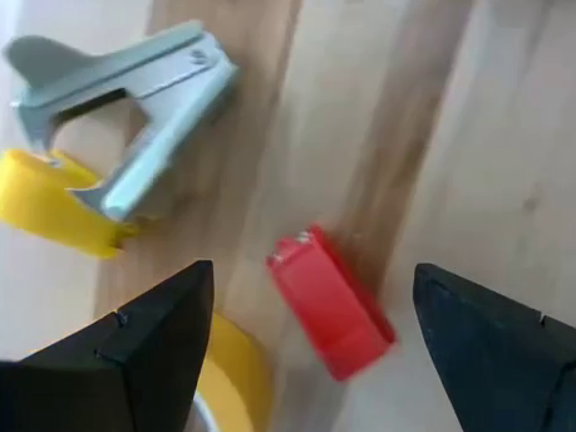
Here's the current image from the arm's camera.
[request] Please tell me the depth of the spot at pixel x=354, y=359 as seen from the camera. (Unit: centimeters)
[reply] Depth: 10.0 cm.
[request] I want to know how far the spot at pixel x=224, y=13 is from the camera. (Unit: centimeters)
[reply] Somewhere near 11.5 cm.
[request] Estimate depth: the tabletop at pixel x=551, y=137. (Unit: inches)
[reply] 4.2 in or so.
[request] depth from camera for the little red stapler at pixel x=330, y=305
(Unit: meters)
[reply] About 0.100 m from the camera.
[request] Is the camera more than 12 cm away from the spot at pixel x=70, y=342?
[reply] No.
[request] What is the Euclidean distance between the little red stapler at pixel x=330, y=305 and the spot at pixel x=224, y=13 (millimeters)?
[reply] Looks like 86 mm.
